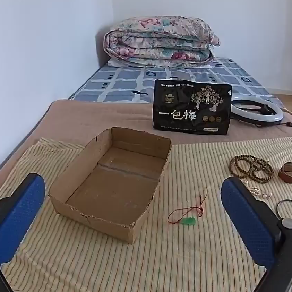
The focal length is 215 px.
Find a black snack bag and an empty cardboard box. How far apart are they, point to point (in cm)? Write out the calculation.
Black snack bag: at (193, 109), depth ≈ 61.2 cm
Empty cardboard box: at (111, 174), depth ≈ 46.7 cm
Difference in the image plane ≈ 27.2 cm
Depth difference = 61.2 − 46.7 = 14.5 cm
Straight-line distance = √(difference in the image plane² + depth difference²) = √(27.2² + 14.5²) = 30.8 cm
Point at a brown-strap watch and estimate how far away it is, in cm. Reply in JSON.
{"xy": [289, 172], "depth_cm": 42.8}
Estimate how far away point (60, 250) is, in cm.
29.7
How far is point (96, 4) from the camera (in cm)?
122.9
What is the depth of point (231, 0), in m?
1.462
